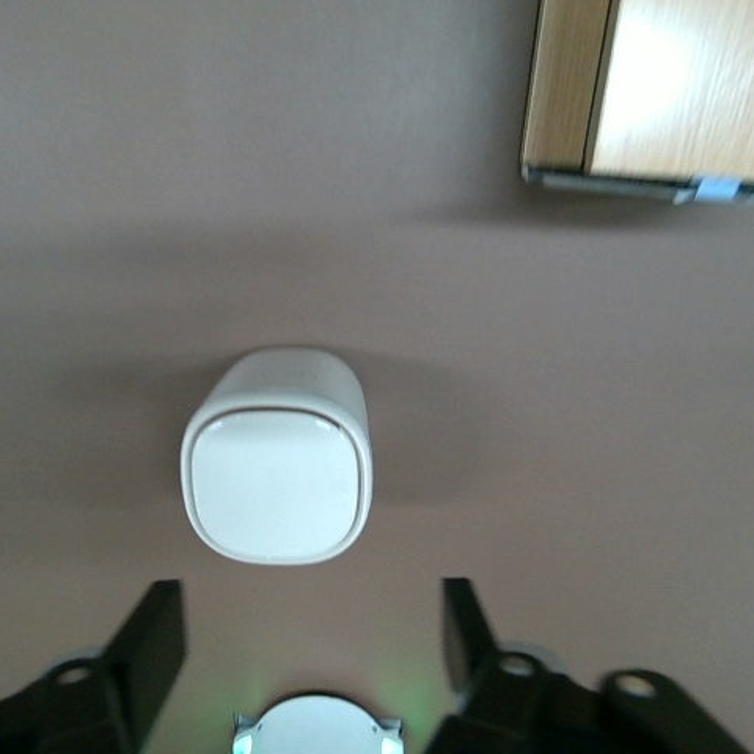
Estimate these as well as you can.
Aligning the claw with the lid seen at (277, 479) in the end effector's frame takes 5 cm to the left and 5 cm down.
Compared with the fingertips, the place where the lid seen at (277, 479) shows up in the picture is higher.
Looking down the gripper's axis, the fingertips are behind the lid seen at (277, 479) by 26 cm.
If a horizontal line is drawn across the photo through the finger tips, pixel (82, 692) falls below it.
